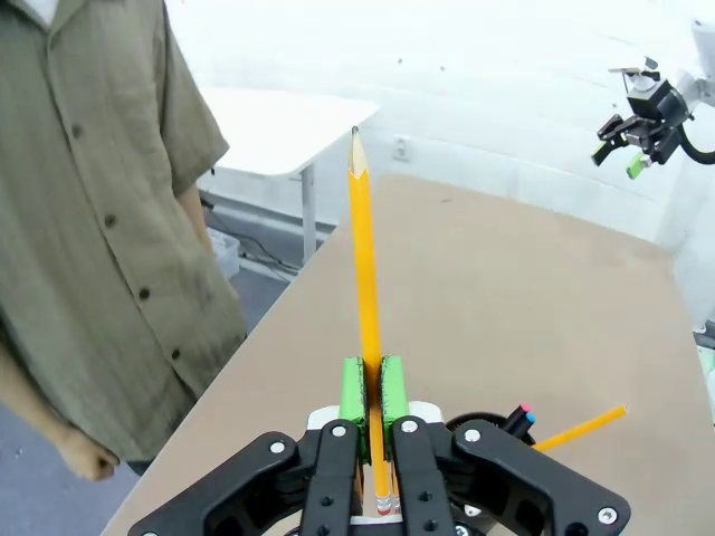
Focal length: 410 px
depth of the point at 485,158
61.7 in
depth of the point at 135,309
17.4 in
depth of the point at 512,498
3.3 in
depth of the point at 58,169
12.8 in
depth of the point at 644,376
15.7 in
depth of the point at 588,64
45.9 in
